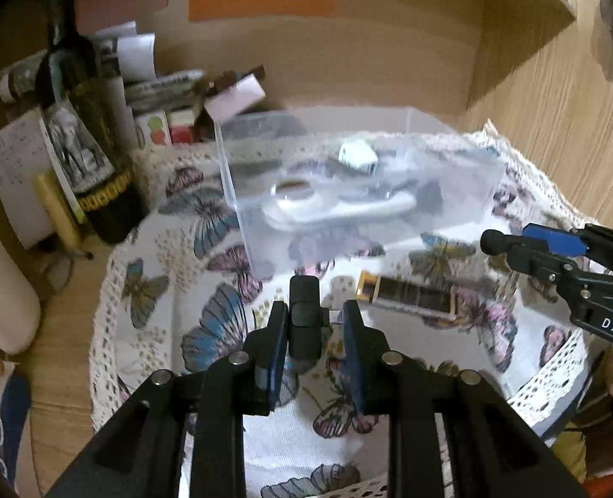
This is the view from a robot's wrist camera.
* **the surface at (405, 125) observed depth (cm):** 31.3
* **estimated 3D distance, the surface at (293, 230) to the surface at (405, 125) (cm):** 26.0
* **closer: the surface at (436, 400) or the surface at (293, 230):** surface at (436, 400)
